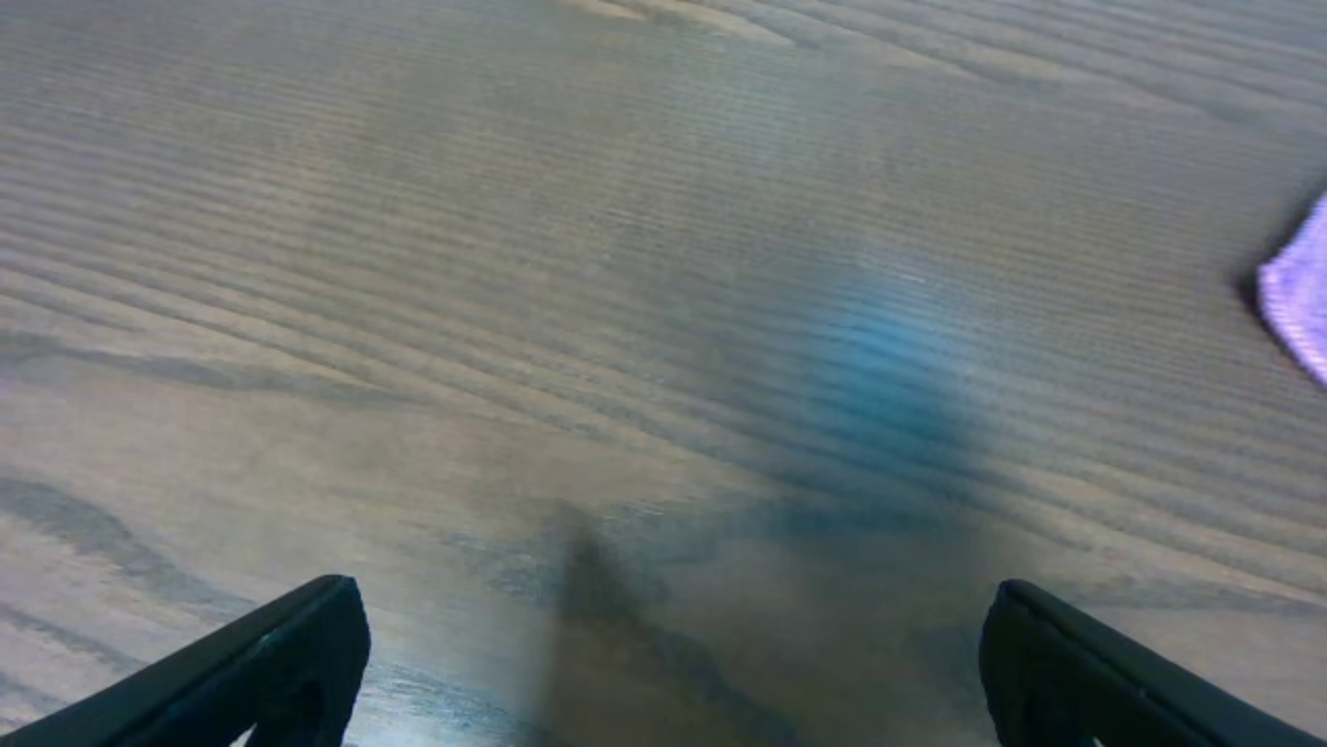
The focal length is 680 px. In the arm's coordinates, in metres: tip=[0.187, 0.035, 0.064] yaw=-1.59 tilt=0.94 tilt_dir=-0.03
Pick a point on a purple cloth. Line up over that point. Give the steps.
Purple cloth: at (1292, 277)
Where the gripper would land: (656, 662)
Gap right in the image ≈ 0.207 m
Gap up in the image ≈ 0.117 m
Image right, in the arm's axes = (cos(yaw), sin(yaw)) = (cos(-1.59), sin(-1.59)) = (-0.019, -1.000)
Image up, in the arm's axes = (-sin(yaw), cos(yaw)) = (1.000, -0.019)
Move = gap right × image right + gap up × image up = 0.207 × (-0.019, -1.000) + 0.117 × (1.000, -0.019) = (0.113, -0.209) m
New position = tip + move = (0.187, 0.035) + (0.113, -0.209) = (0.300, -0.174) m
Length of the move = √(0.113² + (-0.209)²) = 0.238 m
Lined up already (within 0.02 m)? 0.238 ≥ 0.02, so no
